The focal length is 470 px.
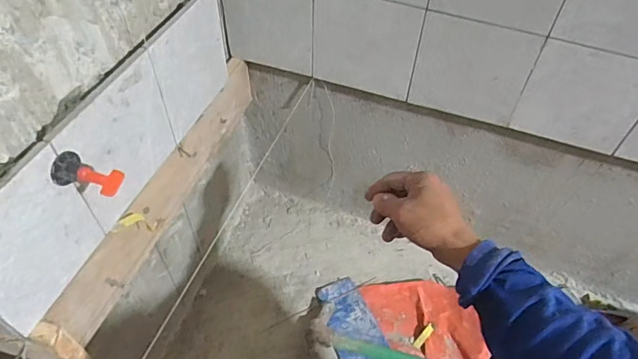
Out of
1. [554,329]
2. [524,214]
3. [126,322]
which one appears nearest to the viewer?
[554,329]

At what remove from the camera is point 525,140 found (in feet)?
2.280

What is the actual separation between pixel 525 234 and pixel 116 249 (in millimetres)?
686

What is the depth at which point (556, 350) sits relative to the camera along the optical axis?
34.9 cm

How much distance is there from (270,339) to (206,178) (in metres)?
0.319

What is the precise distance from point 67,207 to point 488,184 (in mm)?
639

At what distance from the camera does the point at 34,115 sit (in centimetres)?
43.0

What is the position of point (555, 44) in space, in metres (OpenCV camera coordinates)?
(0.291, -0.166, 0.561)

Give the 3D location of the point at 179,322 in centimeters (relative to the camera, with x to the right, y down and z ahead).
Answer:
(-25.5, 26.3, 86.5)

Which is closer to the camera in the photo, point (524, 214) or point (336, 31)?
point (336, 31)

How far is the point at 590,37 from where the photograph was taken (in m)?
0.546

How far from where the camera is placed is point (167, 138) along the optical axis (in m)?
0.602

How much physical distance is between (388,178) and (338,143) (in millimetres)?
352

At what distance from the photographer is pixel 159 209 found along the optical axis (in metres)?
0.636

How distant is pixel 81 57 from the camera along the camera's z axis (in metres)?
0.469

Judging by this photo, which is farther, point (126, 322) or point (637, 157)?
point (126, 322)

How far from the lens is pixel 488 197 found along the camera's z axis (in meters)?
0.825

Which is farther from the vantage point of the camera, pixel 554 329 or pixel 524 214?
pixel 524 214

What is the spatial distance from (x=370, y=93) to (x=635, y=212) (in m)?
0.473

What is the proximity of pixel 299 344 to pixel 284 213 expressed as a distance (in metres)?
0.293

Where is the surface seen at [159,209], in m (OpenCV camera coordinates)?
(-0.213, 0.041, 0.636)

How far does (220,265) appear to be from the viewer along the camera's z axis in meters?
0.946

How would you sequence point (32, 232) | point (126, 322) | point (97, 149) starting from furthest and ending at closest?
point (126, 322), point (97, 149), point (32, 232)
